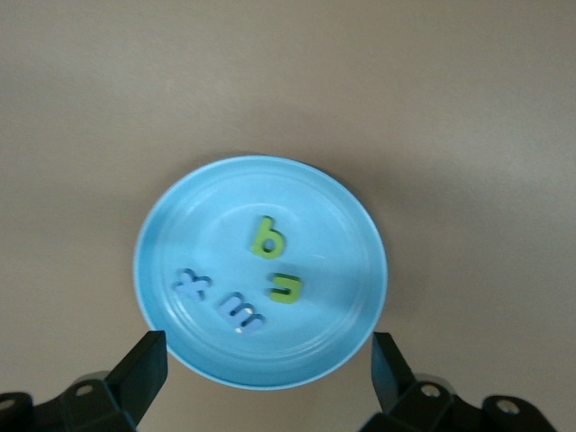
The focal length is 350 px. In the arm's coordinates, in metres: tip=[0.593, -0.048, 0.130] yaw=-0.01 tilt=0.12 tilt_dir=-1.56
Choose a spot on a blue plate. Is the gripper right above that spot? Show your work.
Blue plate: at (261, 274)
Where the gripper would land: (278, 260)
Gap right in the picture ≈ -0.015 m
Gap up in the picture ≈ -0.012 m
Picture right, in the arm's axes = (cos(yaw), sin(yaw)) = (cos(-0.01), sin(-0.01)) = (1.000, -0.010)
Picture up, in the arm's axes = (-sin(yaw), cos(yaw)) = (0.010, 1.000)
Move = gap right · picture right + gap up · picture up = -0.015 · (1.000, -0.010) + (-0.012) · (0.010, 1.000) = (-0.015, -0.012) m
New position = tip + move = (0.593, -0.048) + (-0.015, -0.012) = (0.578, -0.060) m
Length of the move = √((-0.015)² + (-0.012)²) = 0.019 m
Lined up (within 0.02 m)? 0.019 < 0.02, so yes
